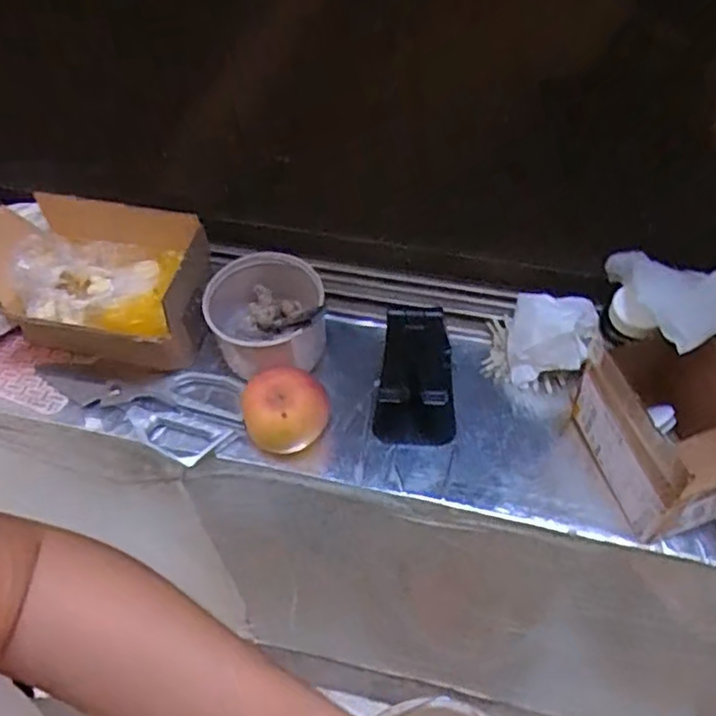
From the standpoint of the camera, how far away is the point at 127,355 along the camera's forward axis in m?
0.663

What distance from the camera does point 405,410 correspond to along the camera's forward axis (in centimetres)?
61.1

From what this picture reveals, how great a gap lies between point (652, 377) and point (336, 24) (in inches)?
14.16

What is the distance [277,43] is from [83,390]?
37.0 cm

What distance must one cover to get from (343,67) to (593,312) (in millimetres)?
304

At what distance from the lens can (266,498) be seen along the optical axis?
0.650 m

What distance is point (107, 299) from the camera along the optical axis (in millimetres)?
660

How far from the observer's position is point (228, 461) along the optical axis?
0.615 metres

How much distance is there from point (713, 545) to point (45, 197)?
674 mm

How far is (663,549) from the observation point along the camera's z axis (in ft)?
1.778

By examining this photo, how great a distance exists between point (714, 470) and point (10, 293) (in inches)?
24.44

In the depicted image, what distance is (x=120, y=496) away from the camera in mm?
713

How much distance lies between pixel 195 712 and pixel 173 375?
1.255 feet

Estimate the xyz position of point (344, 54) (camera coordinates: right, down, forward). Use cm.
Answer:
(-1.0, -21.9, 48.5)

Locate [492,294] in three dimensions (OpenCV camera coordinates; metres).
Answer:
(0.134, -0.064, 0.672)

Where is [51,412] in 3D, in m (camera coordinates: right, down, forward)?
(-0.288, 0.051, 0.642)

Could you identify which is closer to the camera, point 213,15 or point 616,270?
point 213,15

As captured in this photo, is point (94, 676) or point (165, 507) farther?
point (165, 507)

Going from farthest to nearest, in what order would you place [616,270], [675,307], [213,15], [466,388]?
[466,388] → [616,270] → [675,307] → [213,15]

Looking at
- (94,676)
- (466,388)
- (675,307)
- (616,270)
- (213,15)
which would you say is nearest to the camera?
(94,676)

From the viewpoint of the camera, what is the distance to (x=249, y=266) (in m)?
0.642

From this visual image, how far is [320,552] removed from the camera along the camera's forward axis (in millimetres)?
750

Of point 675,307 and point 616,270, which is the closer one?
point 675,307
